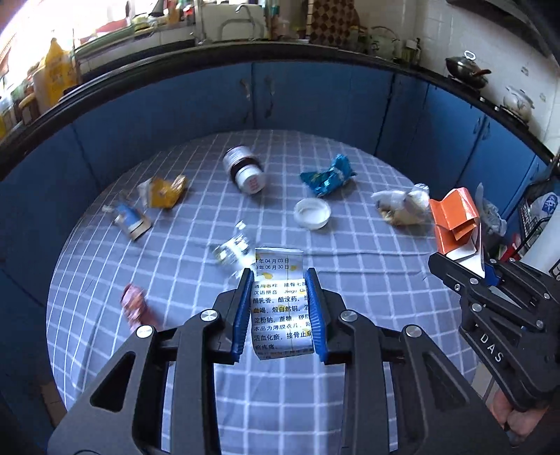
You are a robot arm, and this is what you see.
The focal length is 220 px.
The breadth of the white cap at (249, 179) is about 3.5 cm.
